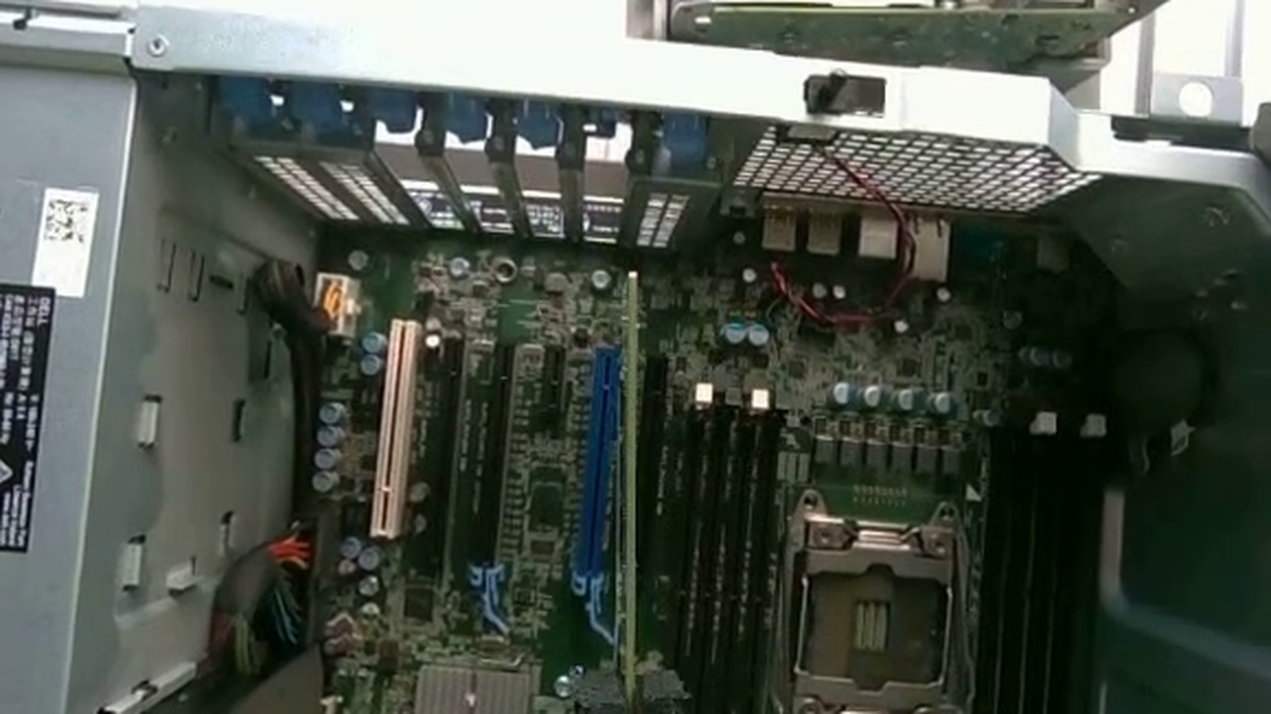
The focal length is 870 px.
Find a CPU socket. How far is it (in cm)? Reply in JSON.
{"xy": [873, 612], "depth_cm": 34.9}
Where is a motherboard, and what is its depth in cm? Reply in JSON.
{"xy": [715, 469], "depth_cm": 35.3}
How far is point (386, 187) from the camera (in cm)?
29.2
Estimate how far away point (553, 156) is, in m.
0.252
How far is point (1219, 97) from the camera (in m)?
0.225
